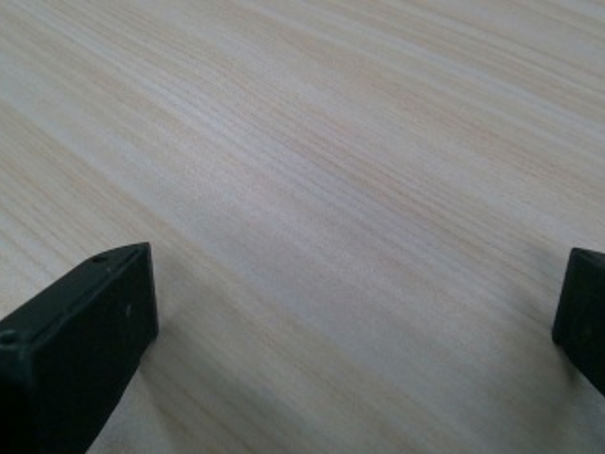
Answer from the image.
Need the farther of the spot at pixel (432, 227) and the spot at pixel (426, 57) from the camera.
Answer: spot at pixel (426, 57)
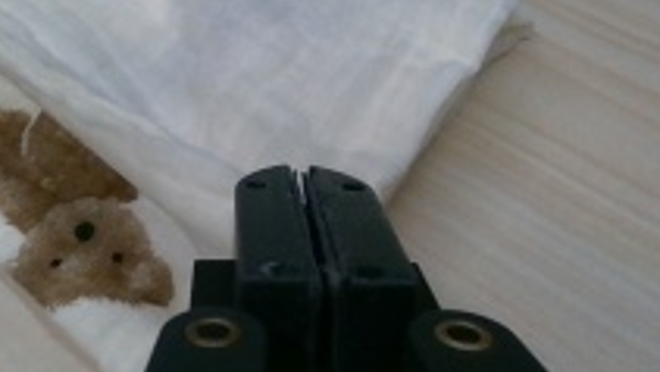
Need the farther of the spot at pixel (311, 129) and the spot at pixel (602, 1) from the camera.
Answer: spot at pixel (602, 1)
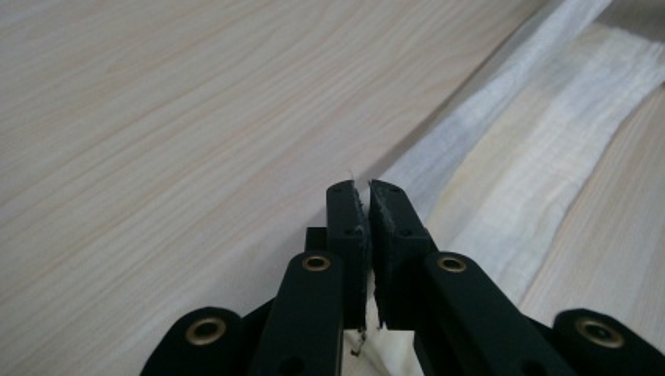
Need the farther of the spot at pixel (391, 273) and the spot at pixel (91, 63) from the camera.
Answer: spot at pixel (91, 63)
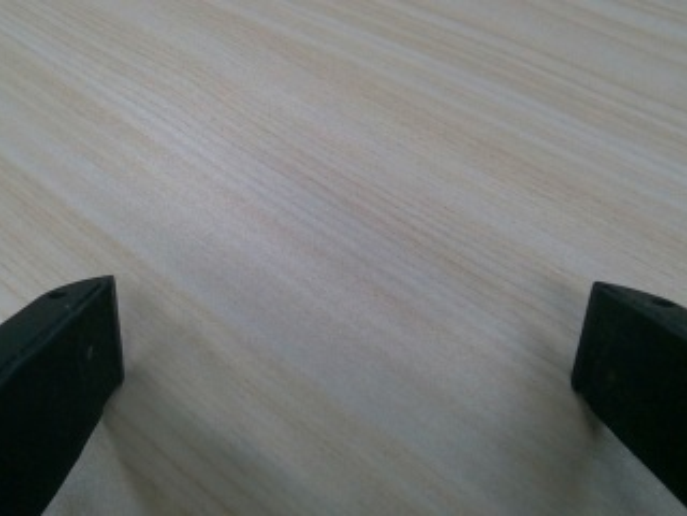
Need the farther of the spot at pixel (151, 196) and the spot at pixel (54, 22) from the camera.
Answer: spot at pixel (54, 22)
